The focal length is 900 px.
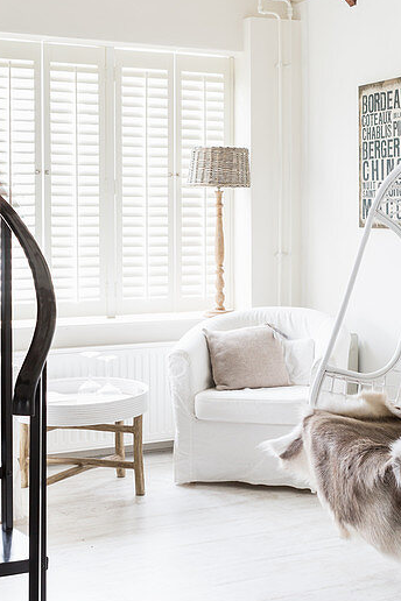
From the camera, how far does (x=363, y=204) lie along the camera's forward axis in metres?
4.87

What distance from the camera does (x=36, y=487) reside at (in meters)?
2.27

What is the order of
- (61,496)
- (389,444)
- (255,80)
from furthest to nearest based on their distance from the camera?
(255,80)
(61,496)
(389,444)

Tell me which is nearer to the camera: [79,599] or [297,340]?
[79,599]

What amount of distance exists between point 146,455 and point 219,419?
850 mm

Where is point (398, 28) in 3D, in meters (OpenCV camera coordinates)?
(1.02, -1.41, 4.50)

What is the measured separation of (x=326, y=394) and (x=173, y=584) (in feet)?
3.11

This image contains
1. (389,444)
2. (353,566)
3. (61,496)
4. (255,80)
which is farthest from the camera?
(255,80)

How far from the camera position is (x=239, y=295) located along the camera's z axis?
5501mm

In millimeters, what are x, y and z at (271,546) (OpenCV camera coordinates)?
(287, 983, 3699)

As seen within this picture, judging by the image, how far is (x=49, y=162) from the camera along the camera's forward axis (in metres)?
5.00

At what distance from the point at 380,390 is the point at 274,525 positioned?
2.42 ft

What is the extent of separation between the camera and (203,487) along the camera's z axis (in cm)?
448

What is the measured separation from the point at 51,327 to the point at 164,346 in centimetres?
293

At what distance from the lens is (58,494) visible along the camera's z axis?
444 centimetres

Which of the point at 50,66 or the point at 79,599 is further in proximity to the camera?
the point at 50,66

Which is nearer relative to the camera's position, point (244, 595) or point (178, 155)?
point (244, 595)

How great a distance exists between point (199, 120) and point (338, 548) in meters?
2.75

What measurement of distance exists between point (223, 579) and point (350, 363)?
1.67 meters

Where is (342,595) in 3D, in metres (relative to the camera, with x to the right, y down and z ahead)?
(0.50, 1.03, 3.23)

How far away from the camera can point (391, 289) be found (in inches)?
182

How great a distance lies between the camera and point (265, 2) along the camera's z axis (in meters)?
5.32

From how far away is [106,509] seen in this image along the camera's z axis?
165 inches
